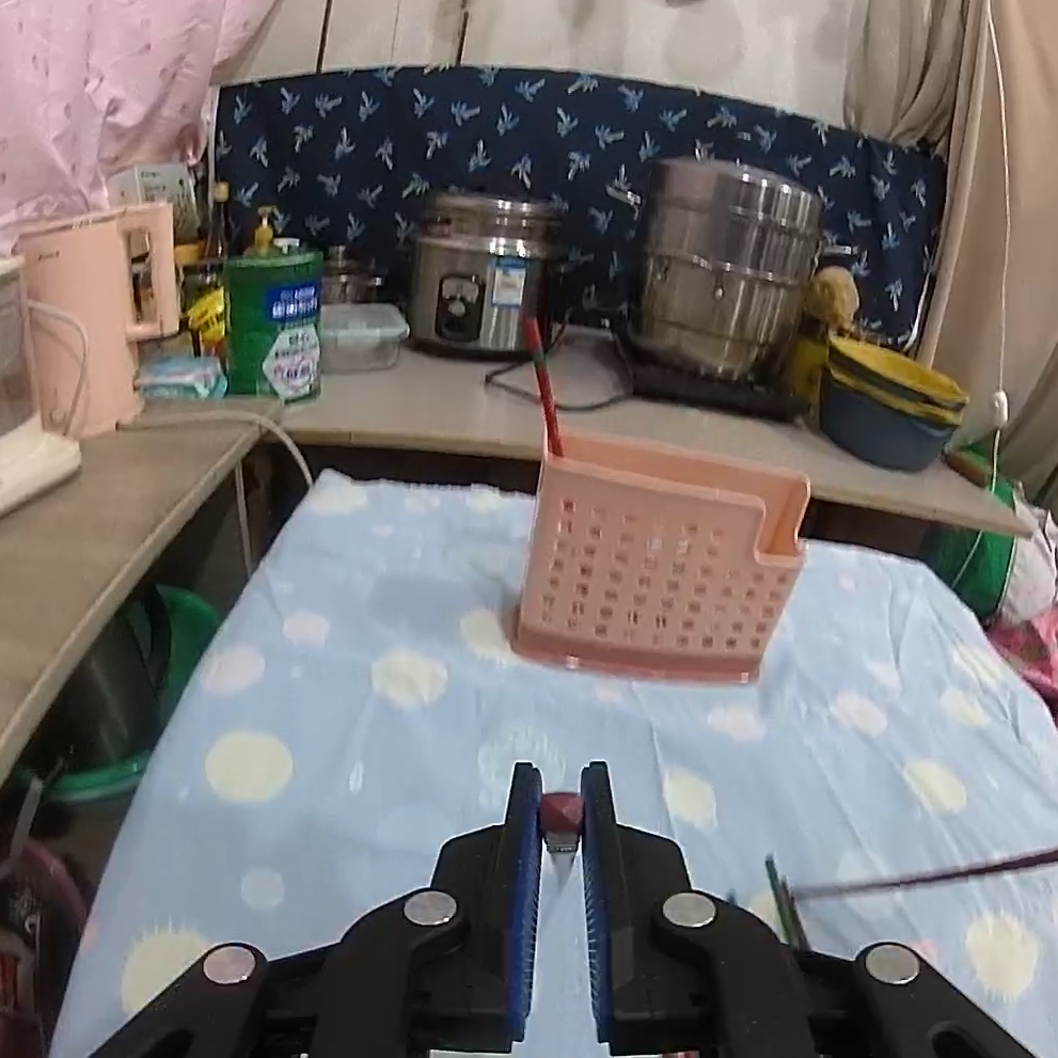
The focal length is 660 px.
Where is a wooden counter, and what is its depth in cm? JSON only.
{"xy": [25, 601], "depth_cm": 34.5}
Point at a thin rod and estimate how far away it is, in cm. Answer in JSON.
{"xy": [973, 871], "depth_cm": 33.7}
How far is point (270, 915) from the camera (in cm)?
26.8
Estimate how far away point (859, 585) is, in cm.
61.8
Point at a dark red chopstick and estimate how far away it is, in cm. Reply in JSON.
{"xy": [561, 811], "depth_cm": 12.1}
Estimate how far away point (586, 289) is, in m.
1.172
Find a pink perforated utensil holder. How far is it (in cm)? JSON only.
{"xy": [660, 585], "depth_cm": 41.5}
